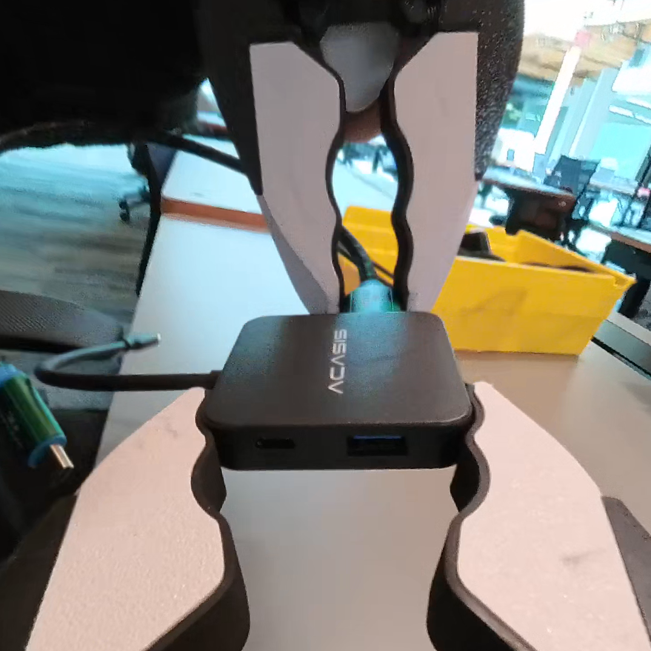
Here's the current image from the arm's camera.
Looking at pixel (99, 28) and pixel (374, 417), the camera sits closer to pixel (374, 417).
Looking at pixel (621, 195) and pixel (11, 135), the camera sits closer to pixel (11, 135).
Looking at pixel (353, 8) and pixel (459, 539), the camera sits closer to pixel (459, 539).
